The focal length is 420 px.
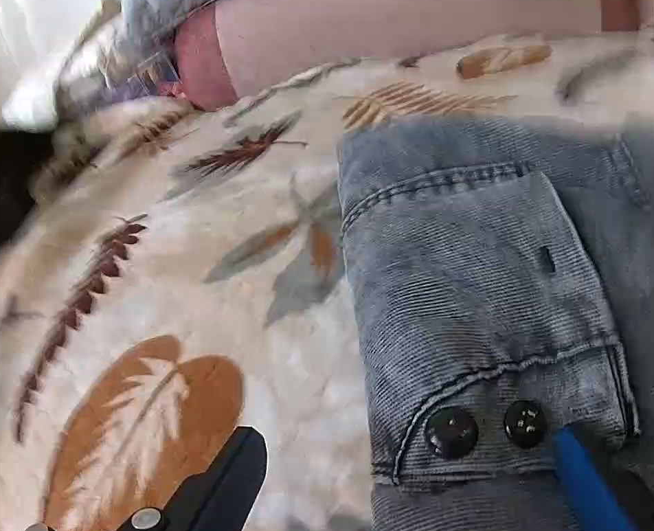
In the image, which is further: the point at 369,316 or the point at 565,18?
the point at 565,18

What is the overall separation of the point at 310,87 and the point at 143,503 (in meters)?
0.486

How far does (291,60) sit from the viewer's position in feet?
1.979

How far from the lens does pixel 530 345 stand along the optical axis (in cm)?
11.3

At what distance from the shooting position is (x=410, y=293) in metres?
0.138

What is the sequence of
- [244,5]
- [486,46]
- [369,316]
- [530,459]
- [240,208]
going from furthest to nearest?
[244,5], [486,46], [240,208], [369,316], [530,459]

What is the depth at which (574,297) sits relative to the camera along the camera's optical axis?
0.385ft

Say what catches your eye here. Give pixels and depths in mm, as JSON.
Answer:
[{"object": "grey-blue corduroy pants", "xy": [477, 295], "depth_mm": 129}]

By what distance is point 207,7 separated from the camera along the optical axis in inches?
23.27

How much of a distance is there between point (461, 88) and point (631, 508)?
40.4 centimetres

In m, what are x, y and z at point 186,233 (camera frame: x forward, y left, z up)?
(0.314, 0.109, 0.026)

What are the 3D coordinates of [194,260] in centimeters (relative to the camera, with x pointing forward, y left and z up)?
(28.3, 9.2, 0.5)

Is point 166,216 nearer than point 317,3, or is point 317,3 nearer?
point 166,216

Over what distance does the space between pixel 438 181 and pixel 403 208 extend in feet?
0.066

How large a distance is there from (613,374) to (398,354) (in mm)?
67

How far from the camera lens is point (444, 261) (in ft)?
0.466

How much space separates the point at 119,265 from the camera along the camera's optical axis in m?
0.318

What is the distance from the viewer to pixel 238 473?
9.3 cm
